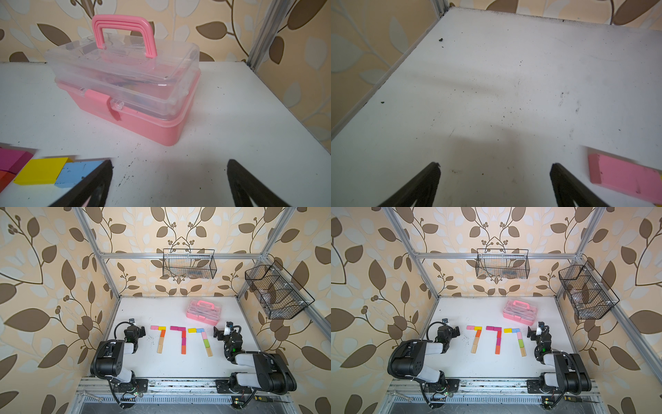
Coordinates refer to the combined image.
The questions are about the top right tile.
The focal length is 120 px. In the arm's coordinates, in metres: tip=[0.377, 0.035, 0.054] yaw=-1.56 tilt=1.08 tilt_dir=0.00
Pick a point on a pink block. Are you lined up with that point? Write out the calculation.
Pink block: at (624, 177)
Spot straight below the gripper: (494, 174)
Offset right in the image ≈ 0.133 m
Offset up in the image ≈ -0.004 m
Image right, in the arm's axes = (cos(yaw), sin(yaw)) = (cos(-1.56), sin(-1.56)) = (0.011, -1.000)
Image up, in the arm's axes = (-sin(yaw), cos(yaw)) = (1.000, 0.011)
Move = offset right * image right + offset up * image up = 0.133 * (0.011, -1.000) + (-0.004) * (1.000, 0.011) = (-0.003, -0.133) m
Goal = tip + move = (0.377, 0.035) + (-0.003, -0.133) = (0.374, -0.098) m
Distance to move = sqrt((-0.003)^2 + (-0.133)^2) = 0.133 m
Lined up (within 0.02 m)? 0.133 >= 0.02, so no
